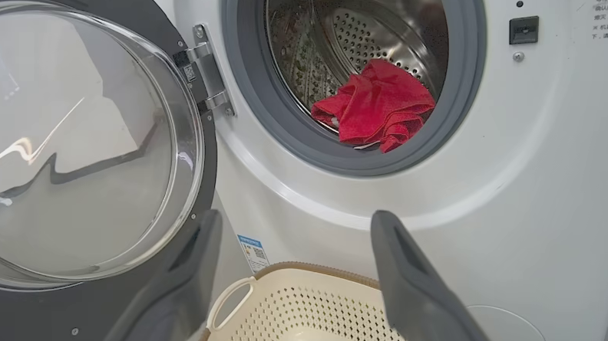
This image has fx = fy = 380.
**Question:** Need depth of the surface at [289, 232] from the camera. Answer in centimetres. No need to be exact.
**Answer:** 60 cm

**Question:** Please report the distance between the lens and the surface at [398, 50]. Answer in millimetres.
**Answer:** 642 mm

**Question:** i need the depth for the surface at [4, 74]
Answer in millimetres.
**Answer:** 312 mm

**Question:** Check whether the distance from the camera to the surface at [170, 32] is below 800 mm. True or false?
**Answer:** True

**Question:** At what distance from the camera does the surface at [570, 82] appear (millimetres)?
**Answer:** 279 mm

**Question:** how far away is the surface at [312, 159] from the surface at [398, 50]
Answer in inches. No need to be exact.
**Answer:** 11 in

